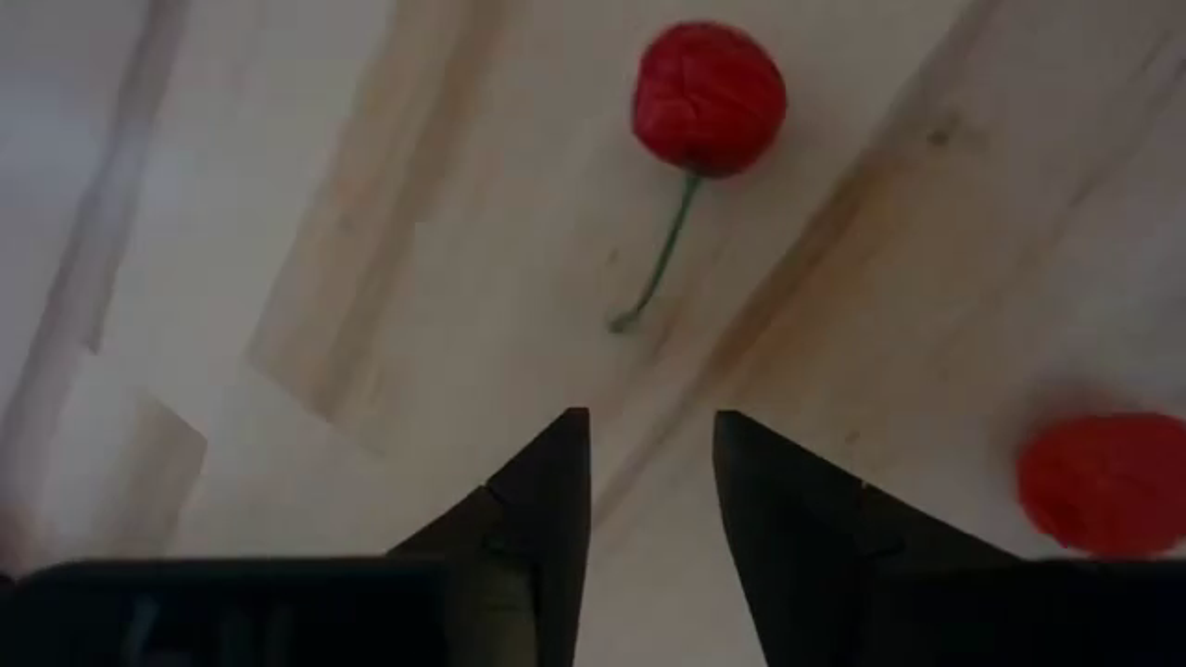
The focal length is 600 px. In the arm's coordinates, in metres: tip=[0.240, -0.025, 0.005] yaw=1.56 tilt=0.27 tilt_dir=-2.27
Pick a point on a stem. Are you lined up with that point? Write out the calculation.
Stem: pixel (627, 317)
Going straight down, the gripper lands at: (663, 414)
Gap right in the picture ≈ -0.007 m
Gap up in the picture ≈ 0.021 m
Picture right, in the arm's axes = (cos(yaw), sin(yaw)) = (cos(1.56), sin(1.56)) = (0.011, 1.000)
Picture up, in the arm's axes = (-sin(yaw), cos(yaw)) = (-1.000, 0.011)
Move = gap right × picture right + gap up × picture up = -0.007 × (0.011, 1.000) + 0.021 × (-1.000, 0.011) = (-0.021, -0.007) m
Target = tip + move = (0.240, -0.025) + (-0.021, -0.007) = (0.219, -0.032) m
Length of the move = √((-0.021)² + (-0.007)²) = 0.022 m
Lined up (within 0.02 m)? 0.022 ≥ 0.02, so no
